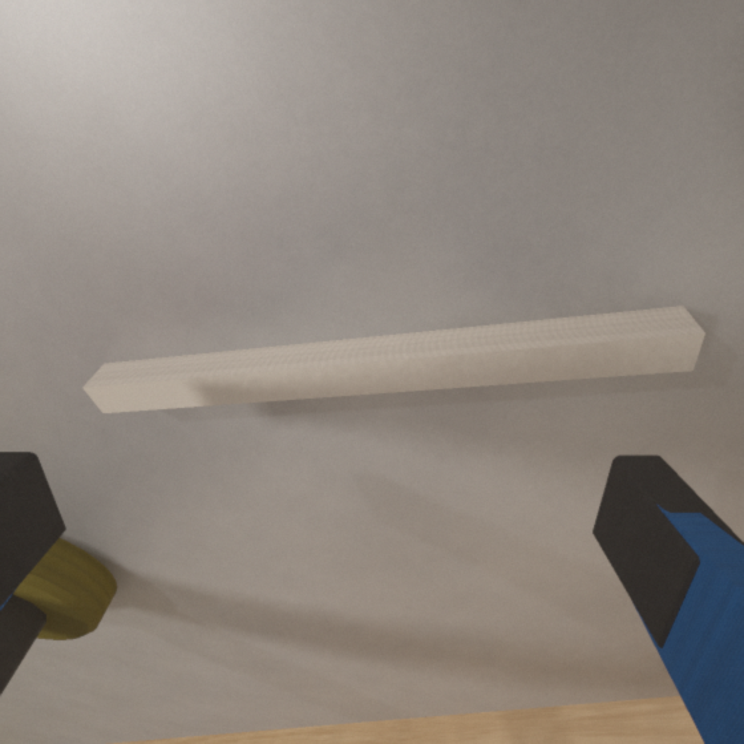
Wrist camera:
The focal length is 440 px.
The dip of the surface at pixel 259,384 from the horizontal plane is 0 degrees.
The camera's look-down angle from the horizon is 50 degrees.
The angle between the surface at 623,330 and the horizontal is 90 degrees.
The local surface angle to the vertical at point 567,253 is 90 degrees.
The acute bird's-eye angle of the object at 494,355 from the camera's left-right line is 11 degrees.
